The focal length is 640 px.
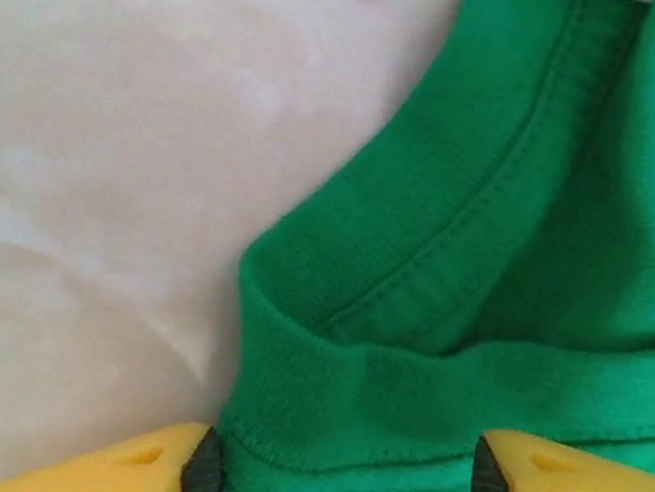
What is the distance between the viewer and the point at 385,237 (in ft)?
0.309

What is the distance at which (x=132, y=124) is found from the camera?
8.3 cm

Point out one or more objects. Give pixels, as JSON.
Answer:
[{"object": "stitched collar band", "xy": [549, 398]}]

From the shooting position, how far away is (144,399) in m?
0.092

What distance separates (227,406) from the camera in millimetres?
94

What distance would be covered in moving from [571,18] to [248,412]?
0.243 feet

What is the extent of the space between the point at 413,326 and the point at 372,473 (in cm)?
2.2

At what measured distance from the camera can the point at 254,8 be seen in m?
0.086

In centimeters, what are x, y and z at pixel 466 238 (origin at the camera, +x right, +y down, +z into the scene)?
(2.1, -0.1, 9.5)

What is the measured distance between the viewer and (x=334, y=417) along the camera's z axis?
0.091 meters

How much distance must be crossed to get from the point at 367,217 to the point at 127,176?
34mm

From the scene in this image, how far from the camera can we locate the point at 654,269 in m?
0.083

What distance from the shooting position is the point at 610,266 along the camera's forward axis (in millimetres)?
87

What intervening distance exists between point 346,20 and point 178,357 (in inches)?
2.14

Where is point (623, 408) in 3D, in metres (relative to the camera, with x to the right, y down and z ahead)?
(0.042, 0.023, 0.089)
